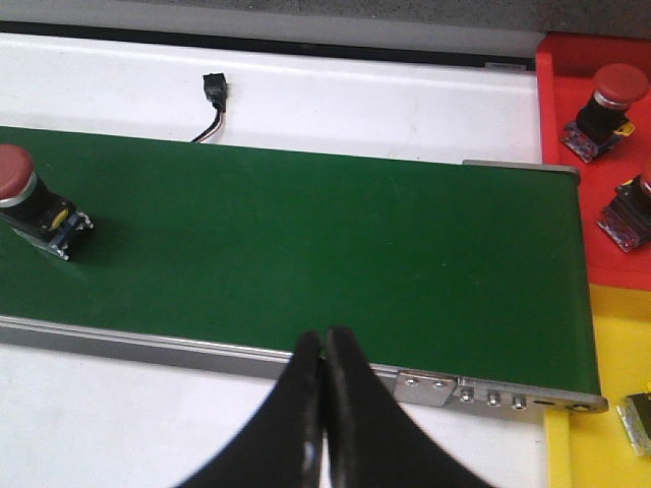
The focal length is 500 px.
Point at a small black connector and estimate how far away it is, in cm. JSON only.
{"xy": [216, 88], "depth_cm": 47.7}
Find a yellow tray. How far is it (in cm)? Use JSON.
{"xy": [591, 452], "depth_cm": 31.7}
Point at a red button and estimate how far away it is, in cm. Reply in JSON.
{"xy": [16, 165], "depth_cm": 28.2}
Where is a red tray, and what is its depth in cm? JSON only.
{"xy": [568, 58], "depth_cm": 45.5}
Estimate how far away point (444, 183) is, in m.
0.344
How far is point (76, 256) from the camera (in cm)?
33.2
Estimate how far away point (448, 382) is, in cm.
28.3
